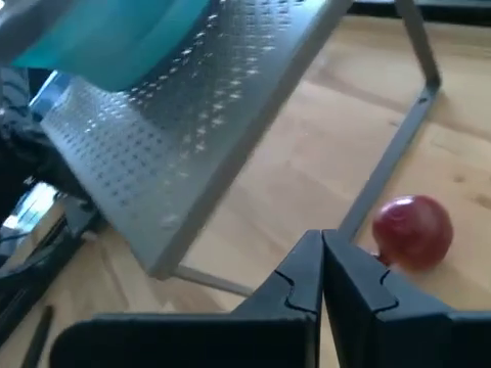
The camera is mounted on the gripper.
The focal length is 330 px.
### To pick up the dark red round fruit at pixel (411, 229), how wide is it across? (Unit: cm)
4.5

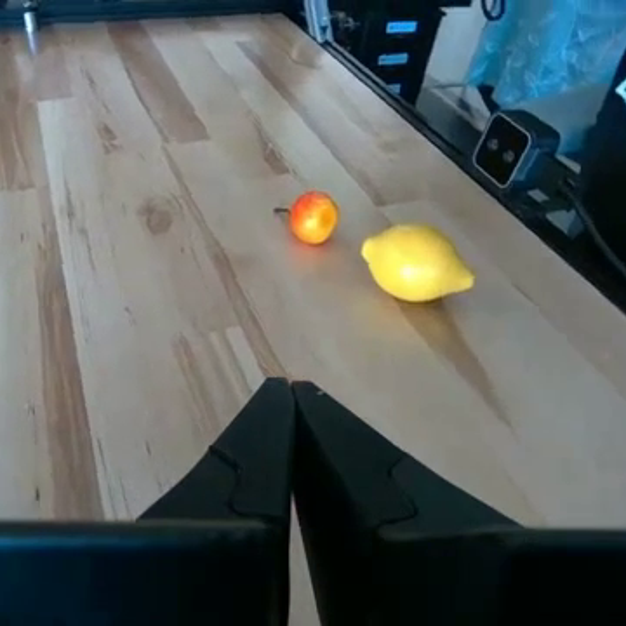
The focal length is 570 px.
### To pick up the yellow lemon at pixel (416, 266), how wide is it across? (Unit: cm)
4.6

